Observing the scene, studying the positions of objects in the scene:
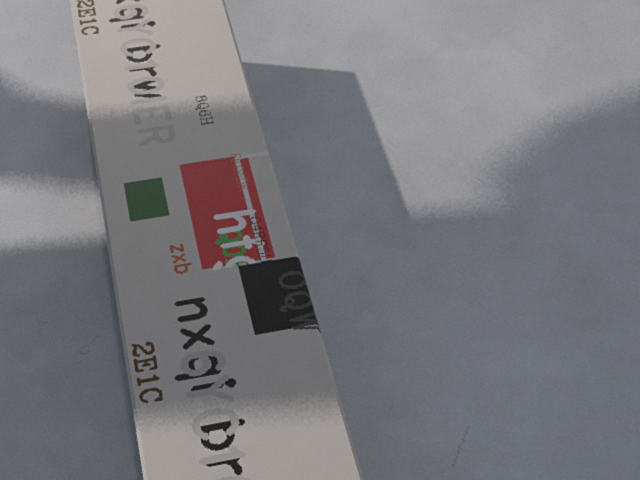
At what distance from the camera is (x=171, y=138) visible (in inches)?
12.67

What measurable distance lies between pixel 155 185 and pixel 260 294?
0.046m

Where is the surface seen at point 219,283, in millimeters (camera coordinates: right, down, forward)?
(-24, 10, 289)

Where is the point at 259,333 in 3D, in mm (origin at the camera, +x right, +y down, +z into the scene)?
(-14, 22, 279)

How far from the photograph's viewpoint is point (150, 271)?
0.291 m

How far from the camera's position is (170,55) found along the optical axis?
0.344m

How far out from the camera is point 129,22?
0.354 meters

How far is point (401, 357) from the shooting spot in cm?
32.1

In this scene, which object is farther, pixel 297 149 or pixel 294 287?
pixel 297 149

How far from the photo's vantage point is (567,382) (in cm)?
31.6

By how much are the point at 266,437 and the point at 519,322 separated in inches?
3.84

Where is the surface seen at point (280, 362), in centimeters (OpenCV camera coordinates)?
(-0.9, 2.8, 27.4)

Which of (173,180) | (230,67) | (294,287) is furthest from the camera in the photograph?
(230,67)

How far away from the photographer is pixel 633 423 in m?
0.308

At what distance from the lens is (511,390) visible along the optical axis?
0.314 m

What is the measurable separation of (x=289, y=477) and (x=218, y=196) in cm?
8.4

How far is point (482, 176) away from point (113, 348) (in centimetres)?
12.4

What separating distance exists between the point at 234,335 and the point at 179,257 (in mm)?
28

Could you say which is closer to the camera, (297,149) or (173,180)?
(173,180)

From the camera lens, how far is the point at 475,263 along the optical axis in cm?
34.3

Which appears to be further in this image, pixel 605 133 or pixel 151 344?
pixel 605 133

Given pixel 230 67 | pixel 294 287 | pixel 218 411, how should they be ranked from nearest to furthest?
1. pixel 218 411
2. pixel 294 287
3. pixel 230 67

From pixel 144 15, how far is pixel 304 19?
0.248 ft
